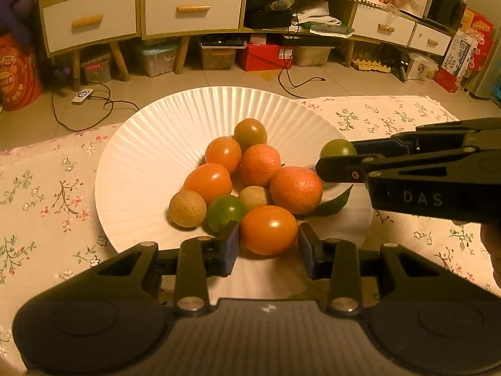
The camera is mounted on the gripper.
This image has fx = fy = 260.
Question: Which border of the frame, right or left, lies furthest from the floral cloth at (x=49, y=237)?
Answer: Right

Question: Would the centre of the photo get closer to the white ribbed plate at (x=147, y=161) if the white ribbed plate at (x=147, y=161) were nudged slightly rightward?
Answer: Yes

